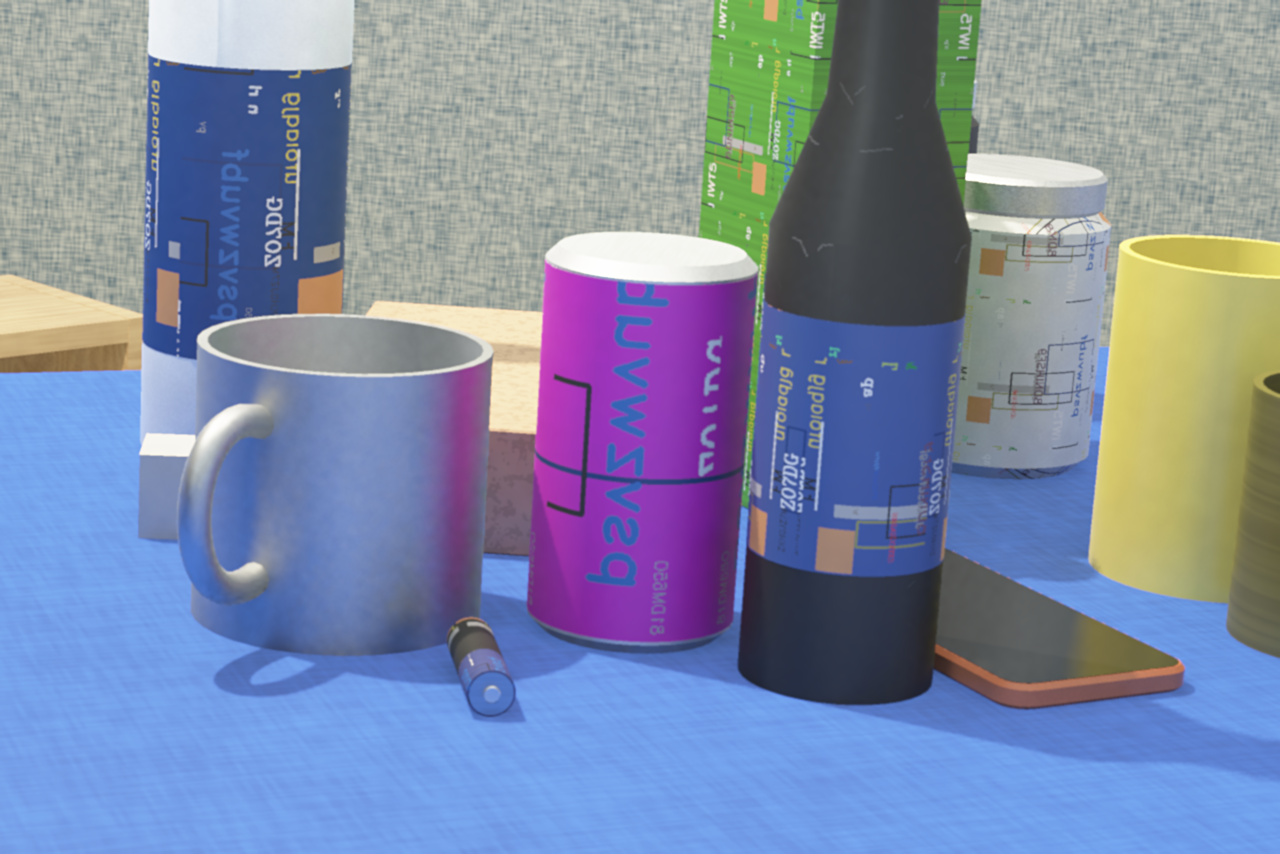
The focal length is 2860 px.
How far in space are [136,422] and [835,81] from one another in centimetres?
41.2

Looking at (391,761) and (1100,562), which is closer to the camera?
(391,761)

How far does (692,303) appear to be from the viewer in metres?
0.858

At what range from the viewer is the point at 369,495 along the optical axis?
0.856 meters

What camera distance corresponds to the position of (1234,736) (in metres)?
0.844

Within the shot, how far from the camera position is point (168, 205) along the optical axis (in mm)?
1063

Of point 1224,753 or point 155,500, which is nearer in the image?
point 1224,753

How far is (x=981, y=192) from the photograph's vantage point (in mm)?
1107

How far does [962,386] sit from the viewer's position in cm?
112.2

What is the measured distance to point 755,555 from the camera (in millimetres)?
858

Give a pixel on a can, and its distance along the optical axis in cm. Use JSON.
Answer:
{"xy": [640, 440], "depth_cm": 86.6}

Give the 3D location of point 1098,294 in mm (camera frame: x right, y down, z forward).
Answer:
(181, -52, 1130)

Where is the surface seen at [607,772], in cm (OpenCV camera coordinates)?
(-0.9, 9.4, 78.2)

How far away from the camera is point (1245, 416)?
0.965 metres

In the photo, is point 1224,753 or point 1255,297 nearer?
point 1224,753

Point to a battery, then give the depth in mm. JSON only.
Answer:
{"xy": [481, 667], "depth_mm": 820}

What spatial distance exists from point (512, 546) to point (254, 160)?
183mm

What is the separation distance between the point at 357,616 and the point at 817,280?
0.173 metres

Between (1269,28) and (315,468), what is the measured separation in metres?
3.246
